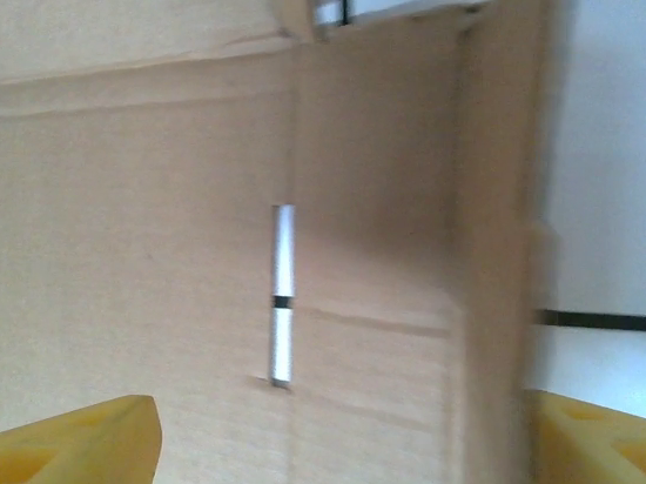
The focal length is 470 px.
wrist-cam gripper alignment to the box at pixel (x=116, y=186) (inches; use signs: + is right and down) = -3.1, -0.6
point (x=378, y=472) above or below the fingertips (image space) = below
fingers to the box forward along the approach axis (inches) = 3.7
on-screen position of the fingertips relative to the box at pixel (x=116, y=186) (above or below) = below
